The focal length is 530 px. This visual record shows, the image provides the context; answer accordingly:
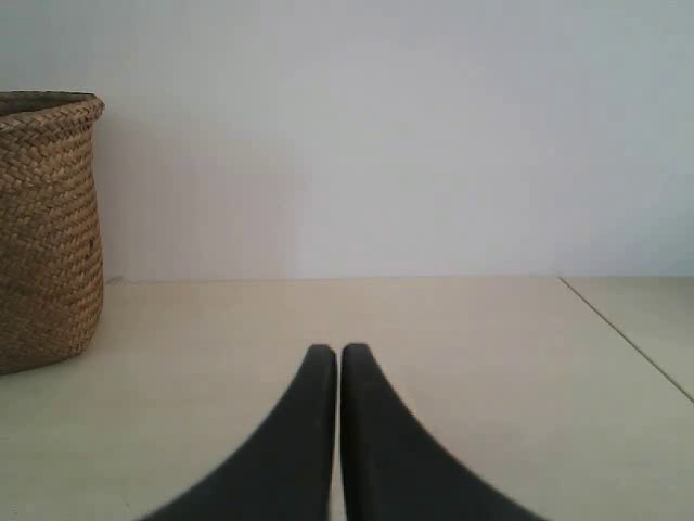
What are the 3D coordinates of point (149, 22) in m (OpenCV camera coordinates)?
(-0.212, -0.231, 0.583)

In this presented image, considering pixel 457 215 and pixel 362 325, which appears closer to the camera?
pixel 362 325

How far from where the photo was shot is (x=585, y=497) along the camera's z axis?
15.08 inches

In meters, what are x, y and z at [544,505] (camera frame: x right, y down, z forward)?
(0.139, 0.188, 0.376)

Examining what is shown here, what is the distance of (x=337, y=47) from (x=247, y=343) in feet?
1.12

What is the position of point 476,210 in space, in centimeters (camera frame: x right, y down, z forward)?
(17.0, -3.4, 69.4)

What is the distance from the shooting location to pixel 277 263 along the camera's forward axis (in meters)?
0.71

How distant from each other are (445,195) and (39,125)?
1.479 feet

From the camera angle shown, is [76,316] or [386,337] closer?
[76,316]

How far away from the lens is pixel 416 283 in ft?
2.35

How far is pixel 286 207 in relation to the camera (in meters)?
0.68

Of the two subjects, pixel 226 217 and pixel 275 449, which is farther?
pixel 226 217

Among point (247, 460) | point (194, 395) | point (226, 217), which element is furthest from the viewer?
point (226, 217)

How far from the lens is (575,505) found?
37.7cm

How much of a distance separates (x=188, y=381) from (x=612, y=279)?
0.57 m

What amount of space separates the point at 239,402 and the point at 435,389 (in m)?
0.18

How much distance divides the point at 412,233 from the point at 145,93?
1.196ft

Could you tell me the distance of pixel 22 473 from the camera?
15.47 inches

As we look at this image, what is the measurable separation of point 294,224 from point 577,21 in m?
0.41

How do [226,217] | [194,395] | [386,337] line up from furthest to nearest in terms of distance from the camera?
[226,217] → [386,337] → [194,395]

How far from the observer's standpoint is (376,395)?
0.09 metres

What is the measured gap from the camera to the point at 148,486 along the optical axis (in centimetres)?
38.5

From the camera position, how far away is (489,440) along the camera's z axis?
0.44 meters
